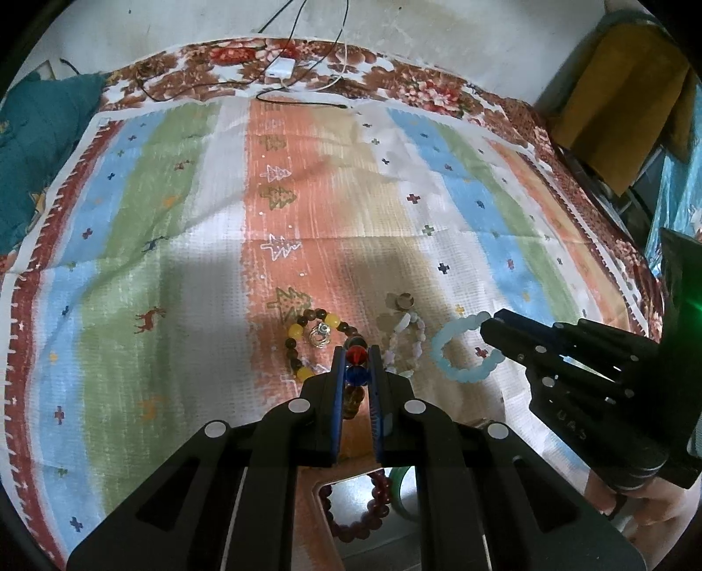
[INFO] the striped cloth seen at <184, 228> range from camera: 237 mm
[INFO] pixel <397, 442> ↔ pixel <243, 407> distance: 165 mm
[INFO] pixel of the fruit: can't see any fruit
